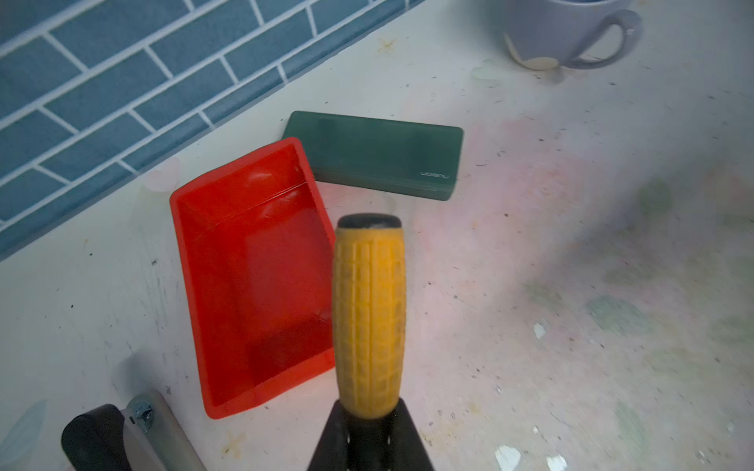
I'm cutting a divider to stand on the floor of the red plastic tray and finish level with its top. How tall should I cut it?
60 millimetres

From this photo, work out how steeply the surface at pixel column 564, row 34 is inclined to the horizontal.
83°

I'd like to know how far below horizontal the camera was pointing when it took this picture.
68°

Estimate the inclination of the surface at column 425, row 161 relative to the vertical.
88°

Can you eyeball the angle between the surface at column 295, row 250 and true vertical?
89°

